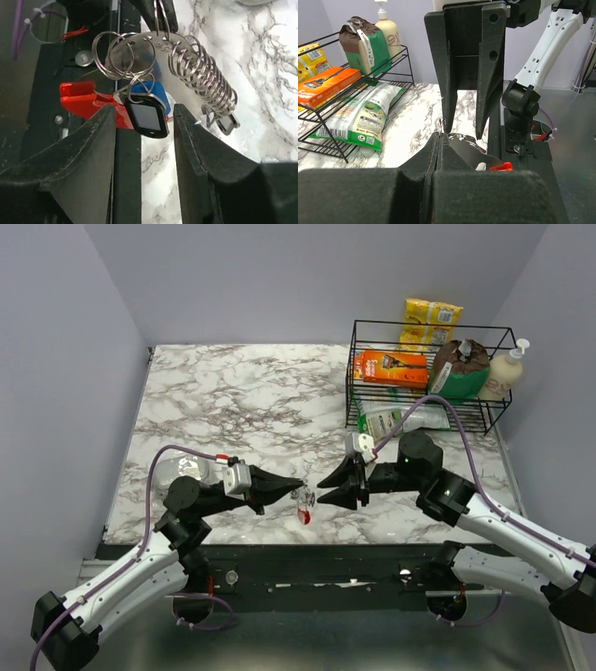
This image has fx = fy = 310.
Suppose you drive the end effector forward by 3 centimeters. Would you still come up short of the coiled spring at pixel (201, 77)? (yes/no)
no

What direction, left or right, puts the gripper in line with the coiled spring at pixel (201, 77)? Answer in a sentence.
Horizontally, the coiled spring at pixel (201, 77) is offset from the gripper to the right.

